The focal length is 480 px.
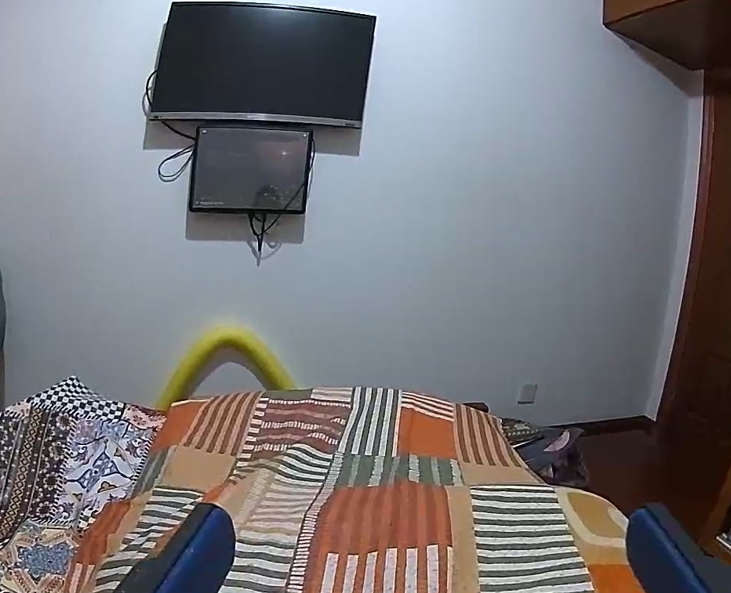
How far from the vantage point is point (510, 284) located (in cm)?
188.2

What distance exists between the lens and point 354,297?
173.7 cm

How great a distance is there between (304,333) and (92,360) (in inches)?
31.29

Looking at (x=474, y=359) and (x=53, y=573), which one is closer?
(x=53, y=573)

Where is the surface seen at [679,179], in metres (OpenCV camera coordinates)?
(1.548, -0.658, 2.025)

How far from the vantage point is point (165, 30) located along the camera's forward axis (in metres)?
1.35

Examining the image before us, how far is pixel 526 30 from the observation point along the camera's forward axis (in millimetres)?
1705

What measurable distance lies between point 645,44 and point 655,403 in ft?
6.18

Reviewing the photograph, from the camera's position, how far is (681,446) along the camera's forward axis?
75.89 inches

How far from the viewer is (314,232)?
65.47 inches

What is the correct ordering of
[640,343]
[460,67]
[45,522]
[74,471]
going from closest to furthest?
1. [45,522]
2. [74,471]
3. [460,67]
4. [640,343]

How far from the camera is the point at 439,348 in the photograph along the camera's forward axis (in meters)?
1.86

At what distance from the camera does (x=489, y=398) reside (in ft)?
6.42

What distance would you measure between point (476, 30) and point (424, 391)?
4.807 ft

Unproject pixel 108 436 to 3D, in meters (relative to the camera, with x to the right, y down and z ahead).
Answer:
(-0.545, 0.266, 0.872)

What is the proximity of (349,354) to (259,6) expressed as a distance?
130.5 centimetres

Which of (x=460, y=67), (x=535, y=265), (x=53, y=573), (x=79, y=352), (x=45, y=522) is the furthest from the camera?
(x=535, y=265)

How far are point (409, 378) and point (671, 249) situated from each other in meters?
1.50

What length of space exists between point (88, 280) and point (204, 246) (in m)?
0.44

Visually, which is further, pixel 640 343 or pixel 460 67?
pixel 640 343

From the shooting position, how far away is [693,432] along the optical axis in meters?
1.86

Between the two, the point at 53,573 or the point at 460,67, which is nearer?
the point at 53,573

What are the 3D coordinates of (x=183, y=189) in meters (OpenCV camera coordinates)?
(-0.619, -0.372, 1.528)
